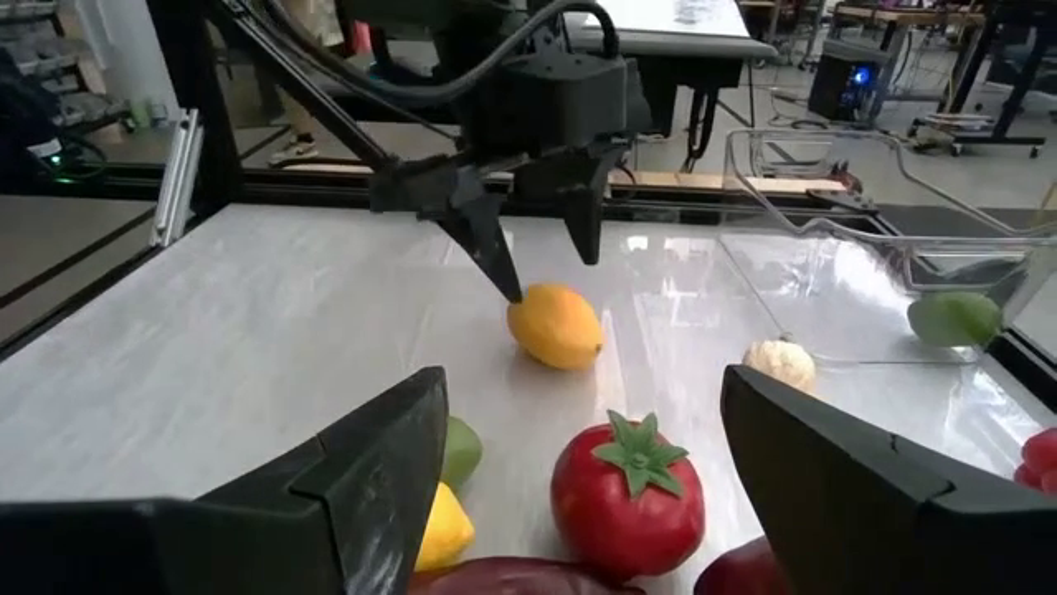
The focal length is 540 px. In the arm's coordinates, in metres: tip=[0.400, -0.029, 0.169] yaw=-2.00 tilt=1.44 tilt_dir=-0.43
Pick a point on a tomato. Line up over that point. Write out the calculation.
Tomato: at (625, 485)
Going straight down, the gripper lands: below the picture
Gap right in the picture ≈ 0.034 m
Gap up in the picture ≈ 0.078 m
Picture right, in the arm's axes = (cos(yaw), sin(yaw)) = (cos(-2.00), sin(-2.00)) = (-0.416, -0.909)
Picture up, in the arm's axes = (-sin(yaw), cos(yaw)) = (0.909, -0.416)
Move = gap right · picture right + gap up · picture up = 0.034 · (-0.416, -0.909) + 0.078 · (0.909, -0.416) = (0.057, -0.063) m
New position = tip + move = (0.400, -0.029) + (0.057, -0.063) = (0.457, -0.092) m
Length of the move = √(0.057² + (-0.063)²) = 0.085 m
Lined up to begin with (within 0.02 m)? 0.085 ≥ 0.02, so no
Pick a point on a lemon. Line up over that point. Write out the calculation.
Lemon: at (450, 528)
Going straight down, the gripper lands: below the picture
Gap right in the picture ≈ -0.042 m
Gap up in the picture ≈ 0.074 m
Picture right, in the arm's axes = (cos(yaw), sin(yaw)) = (cos(-2.00), sin(-2.00)) = (-0.416, -0.909)
Picture up, in the arm's axes = (-sin(yaw), cos(yaw)) = (0.909, -0.416)
Move = gap right · picture right + gap up · picture up = -0.042 · (-0.416, -0.909) + 0.074 · (0.909, -0.416) = (0.085, 0.007) m
New position = tip + move = (0.400, -0.029) + (0.085, 0.007) = (0.485, -0.022) m
Length of the move = √(0.085² + 0.007²) = 0.085 m
Lined up to begin with (within 0.02 m)? 0.085 ≥ 0.02, so no
